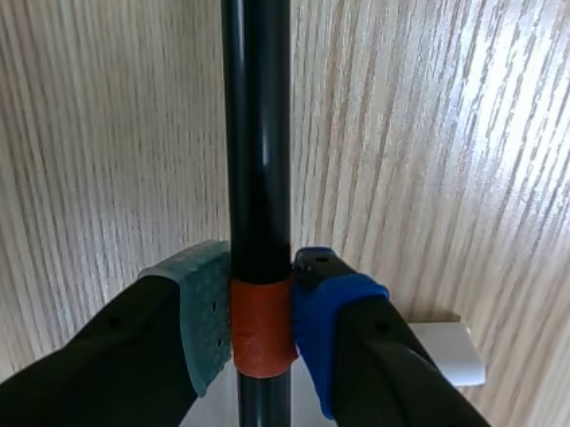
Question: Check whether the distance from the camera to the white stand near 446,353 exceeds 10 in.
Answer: No.

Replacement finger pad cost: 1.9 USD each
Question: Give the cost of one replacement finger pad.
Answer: 1.9 USD

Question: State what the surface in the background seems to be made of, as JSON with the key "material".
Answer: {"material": "wood or wood-look laminate"}

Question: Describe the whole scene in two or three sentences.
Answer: A gripper with two dark fingers, one with a grey-green pad and one with a blue pad, is closed around a glossy black rod at an orange-red band. Behind it is a light surface with a streaky wood grain and a bright glare at the upper right. Part of a white object shows near the bottom, mostly hidden by the gripper.

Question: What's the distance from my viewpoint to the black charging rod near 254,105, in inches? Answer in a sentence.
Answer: That's 3.5 in.

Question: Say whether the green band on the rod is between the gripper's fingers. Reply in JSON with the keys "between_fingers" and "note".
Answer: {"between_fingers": true, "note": "The band is orange-red, not green."}

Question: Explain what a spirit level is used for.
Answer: A spirit level is used to check whether a surface is truly horizontal or vertical.

